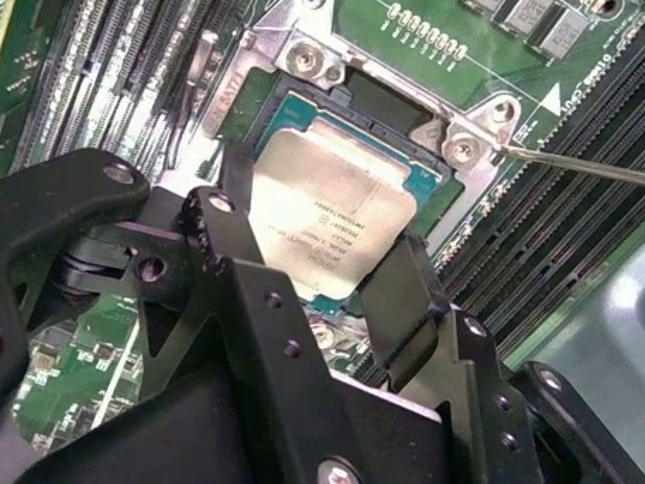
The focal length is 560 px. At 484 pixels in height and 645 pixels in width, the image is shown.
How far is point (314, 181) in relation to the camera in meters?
0.142

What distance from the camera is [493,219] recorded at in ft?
0.535

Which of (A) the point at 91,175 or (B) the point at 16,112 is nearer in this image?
(A) the point at 91,175

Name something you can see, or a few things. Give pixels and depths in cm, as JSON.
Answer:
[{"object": "thin metal lever", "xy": [623, 175], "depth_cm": 11.5}, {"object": "cpu", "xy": [333, 208], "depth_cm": 14.6}]

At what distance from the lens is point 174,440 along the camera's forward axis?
2.56 inches

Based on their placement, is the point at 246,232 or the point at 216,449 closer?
the point at 216,449

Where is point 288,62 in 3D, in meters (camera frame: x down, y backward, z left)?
(-0.043, -0.133, 0.008)

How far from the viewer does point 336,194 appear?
144 mm

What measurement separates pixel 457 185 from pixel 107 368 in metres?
0.128

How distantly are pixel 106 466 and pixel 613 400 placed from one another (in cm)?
14.7

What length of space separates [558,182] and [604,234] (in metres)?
0.024

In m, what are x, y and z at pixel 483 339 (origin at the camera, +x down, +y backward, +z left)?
(0.020, -0.116, -0.033)

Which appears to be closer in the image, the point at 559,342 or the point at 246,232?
the point at 246,232

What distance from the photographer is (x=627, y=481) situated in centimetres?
9.6

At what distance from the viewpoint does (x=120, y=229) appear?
100 millimetres

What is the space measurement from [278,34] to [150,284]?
67 mm

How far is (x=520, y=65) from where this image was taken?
5.59 inches

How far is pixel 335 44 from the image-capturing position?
0.135m
